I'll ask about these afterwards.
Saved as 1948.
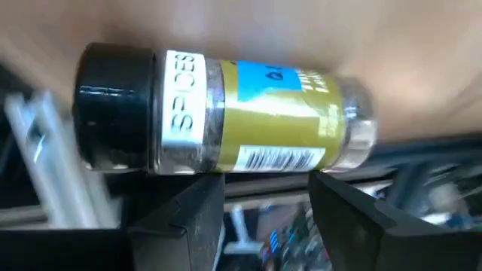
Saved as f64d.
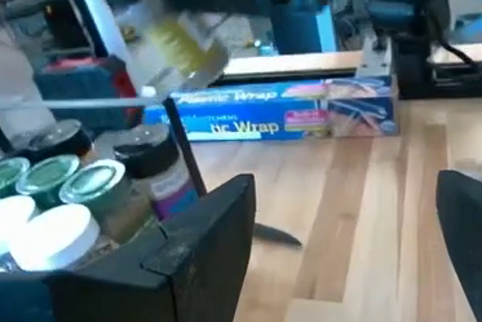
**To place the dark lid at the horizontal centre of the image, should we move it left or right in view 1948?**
Right.

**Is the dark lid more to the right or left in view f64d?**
Left.

